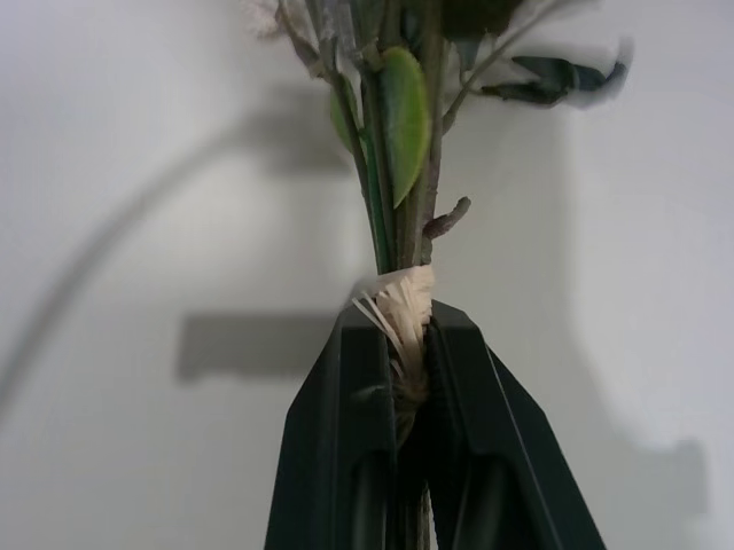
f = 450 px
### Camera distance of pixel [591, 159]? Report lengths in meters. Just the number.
0.13

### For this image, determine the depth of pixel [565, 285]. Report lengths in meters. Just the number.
0.12

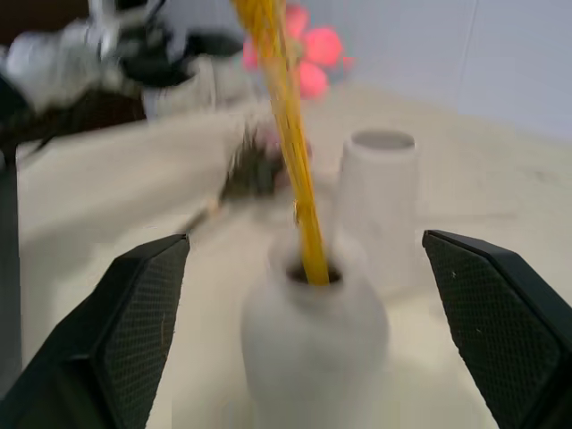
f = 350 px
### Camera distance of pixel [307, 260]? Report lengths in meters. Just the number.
0.17

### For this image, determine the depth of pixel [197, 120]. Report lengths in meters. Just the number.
0.76

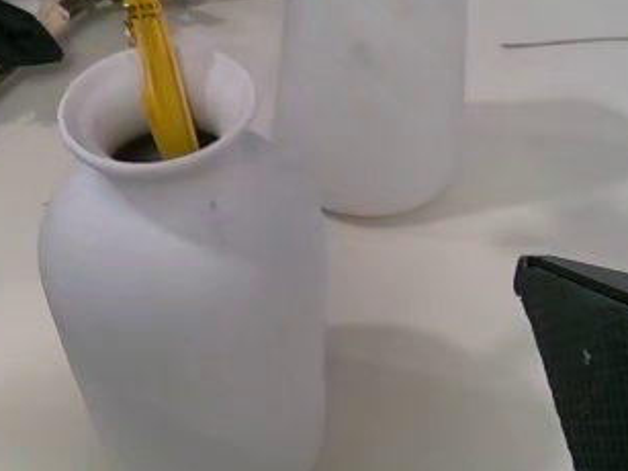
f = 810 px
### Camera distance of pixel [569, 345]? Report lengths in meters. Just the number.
0.10

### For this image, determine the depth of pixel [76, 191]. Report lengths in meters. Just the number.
0.19

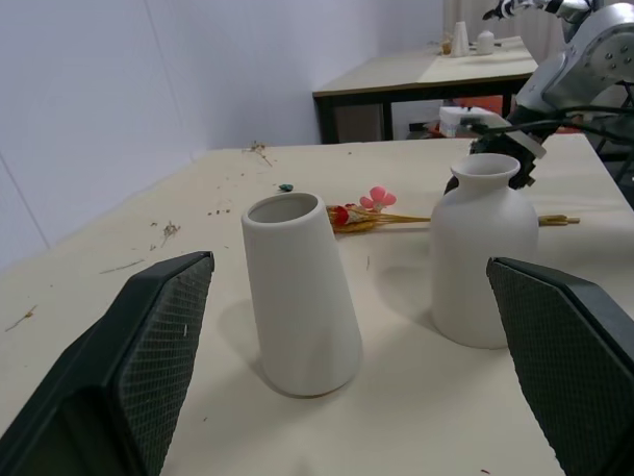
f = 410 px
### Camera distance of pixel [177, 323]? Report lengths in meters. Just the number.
0.08

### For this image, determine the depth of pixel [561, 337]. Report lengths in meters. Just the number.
0.07

